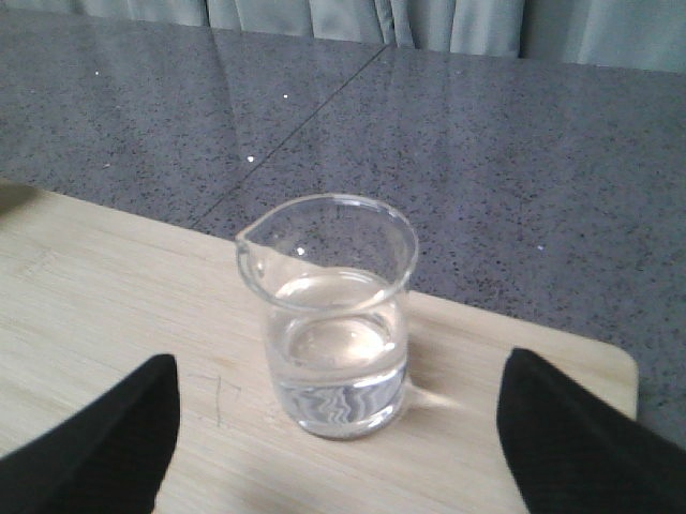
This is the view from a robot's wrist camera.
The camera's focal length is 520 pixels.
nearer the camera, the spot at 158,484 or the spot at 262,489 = The spot at 158,484
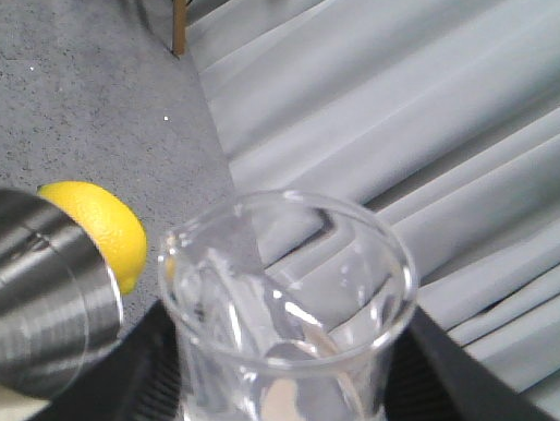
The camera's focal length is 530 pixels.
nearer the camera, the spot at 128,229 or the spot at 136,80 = The spot at 128,229
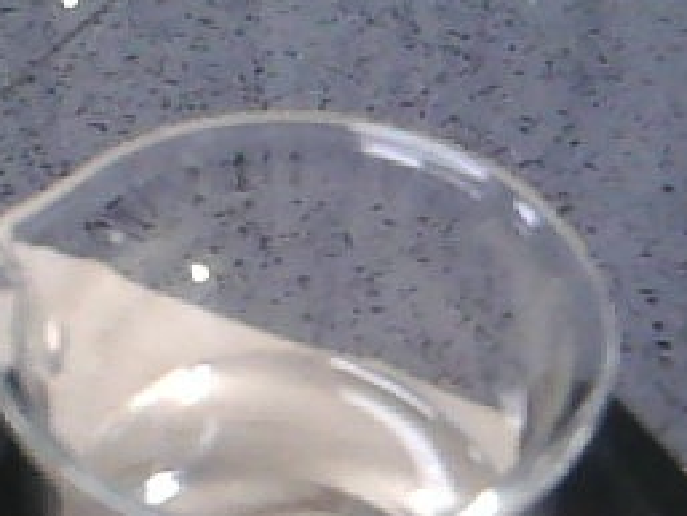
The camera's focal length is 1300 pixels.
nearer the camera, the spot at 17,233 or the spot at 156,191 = The spot at 156,191
